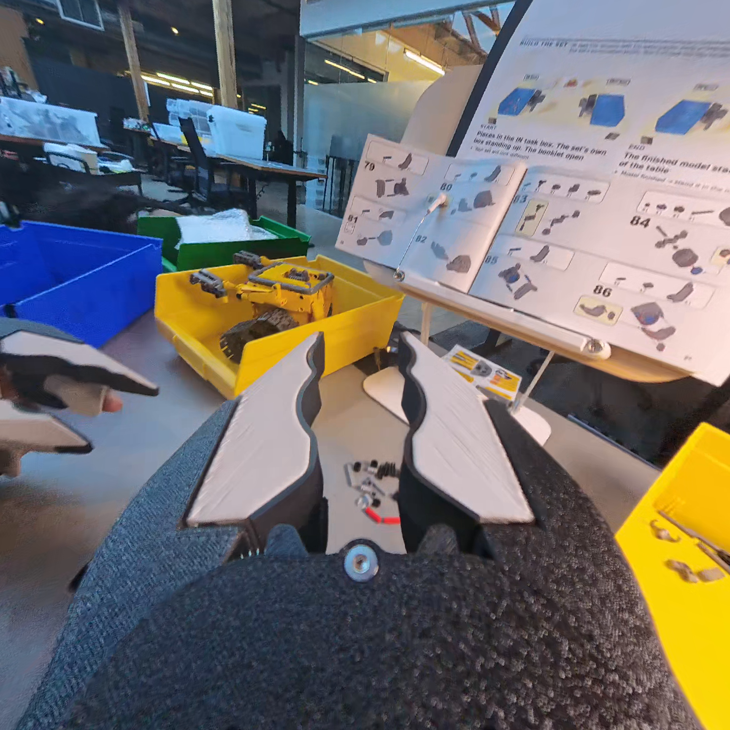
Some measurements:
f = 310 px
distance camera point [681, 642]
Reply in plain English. Its depth is about 22.5 centimetres.
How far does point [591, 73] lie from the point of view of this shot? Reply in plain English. It's about 27.0 centimetres away.
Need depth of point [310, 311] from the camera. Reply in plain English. Estimated at 39.2 centimetres.
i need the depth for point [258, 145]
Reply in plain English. Around 360.8 centimetres.
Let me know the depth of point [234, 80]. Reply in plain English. It's roughly 433.1 centimetres from the lens.
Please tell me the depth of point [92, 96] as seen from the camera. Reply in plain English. About 483.4 centimetres.
